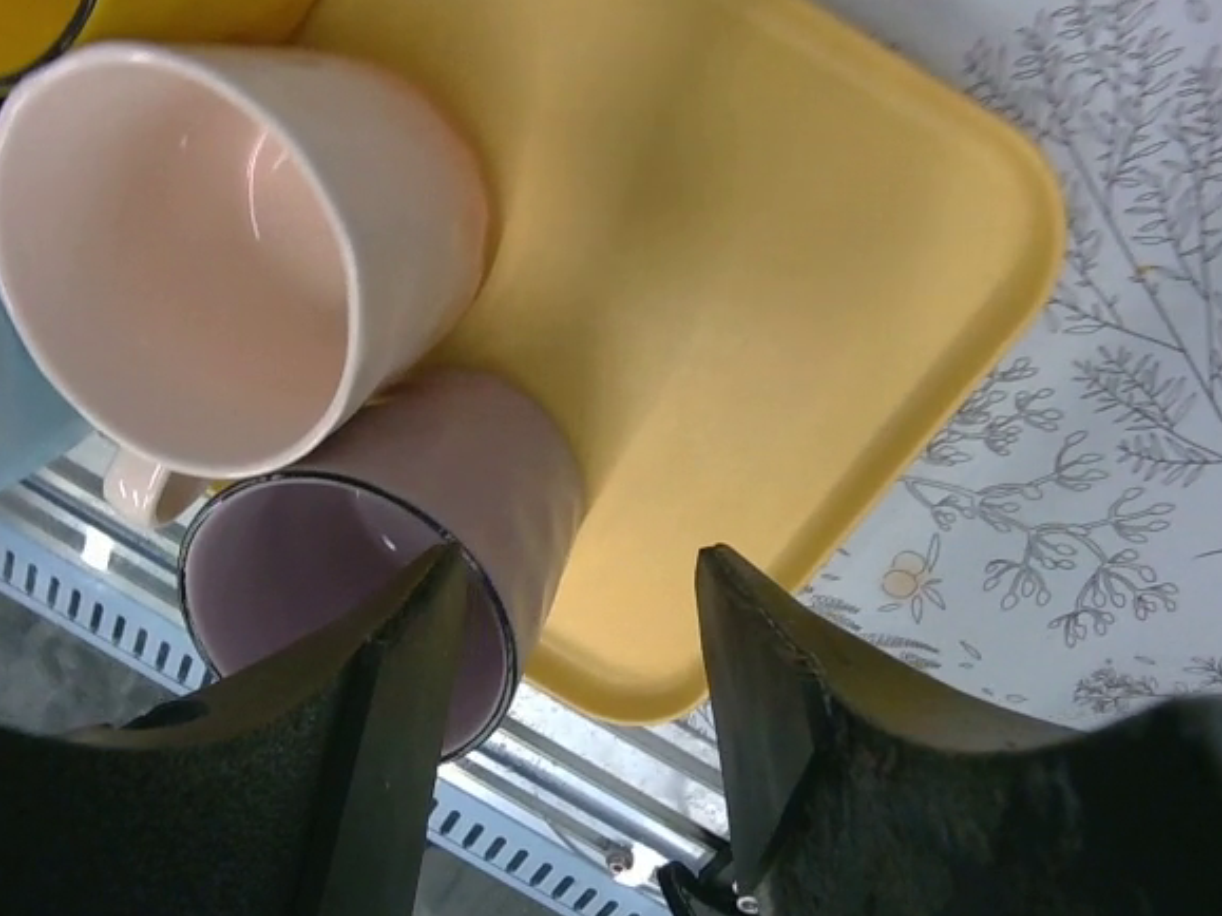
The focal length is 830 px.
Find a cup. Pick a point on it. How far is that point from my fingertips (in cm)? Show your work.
Where the fingertips would meet: at (579, 560), depth: about 14.9 cm
Cup: at (235, 235), depth: about 22.4 cm
Ahead = object depth - fingertip depth = 22.4 - 14.9 = 7.5 cm
Right of the fingertips: about -9.4 cm
Down from the fingertips: about -7.9 cm
Straight-line distance = sqrt(ahead^2 + right^2 + down^2) = sqrt(7.5^2 + (-9.4)^2 + (-7.9)^2) = 14.4 cm
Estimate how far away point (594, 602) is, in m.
0.284
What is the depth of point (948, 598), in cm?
25.6
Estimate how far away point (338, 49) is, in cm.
22.5
